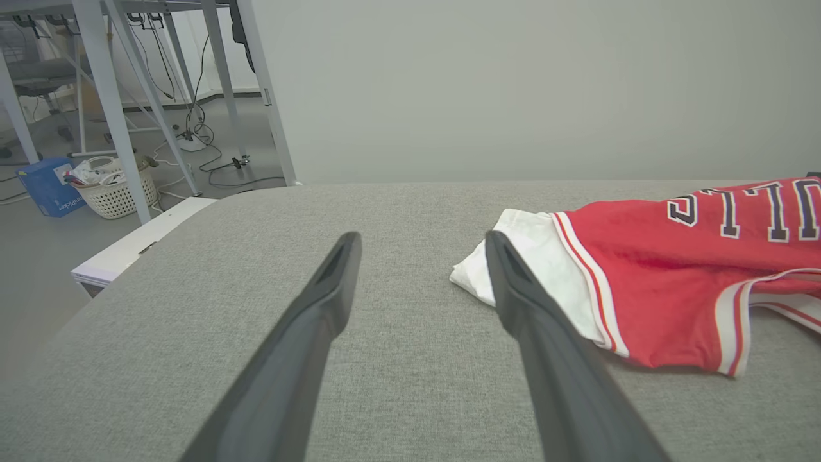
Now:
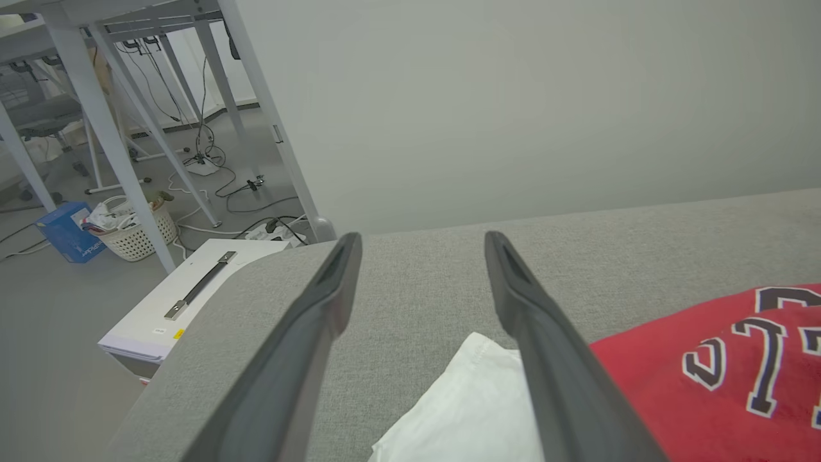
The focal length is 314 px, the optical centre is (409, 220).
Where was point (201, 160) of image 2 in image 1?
[189, 137]
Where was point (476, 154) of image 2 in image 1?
[440, 135]
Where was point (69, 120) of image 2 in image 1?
[62, 83]
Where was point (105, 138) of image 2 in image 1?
[105, 89]
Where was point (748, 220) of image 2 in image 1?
[640, 189]
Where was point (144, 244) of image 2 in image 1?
[125, 203]
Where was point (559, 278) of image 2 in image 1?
[478, 209]
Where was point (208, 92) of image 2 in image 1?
[204, 76]
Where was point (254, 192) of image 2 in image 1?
[237, 170]
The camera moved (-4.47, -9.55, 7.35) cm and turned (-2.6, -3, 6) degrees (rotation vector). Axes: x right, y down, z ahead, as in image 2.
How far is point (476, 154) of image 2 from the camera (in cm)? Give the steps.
Same point in image 1: (440, 135)
Lens distortion: small
Without the rotation = (440, 135) rotated by (2.6, 3, -6) degrees = (447, 115)
Shift in y = 115 - 154 = -39 px
Pixels from centre = 115 - 220 = -105 px
Depth = (focal length * move down - pixels from centre * move ahead) / shift = (314 * (-9.55) - (-105) * 7.35) / (-39) = (-2998.7 - (-771.75)) / (-39) = -2226.95 / (-39) = 57.1 cm
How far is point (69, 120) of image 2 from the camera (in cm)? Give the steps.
Same point in image 1: (62, 83)
Lens distortion: too large to triangulate
Depth by eye ≈ 168.5 cm
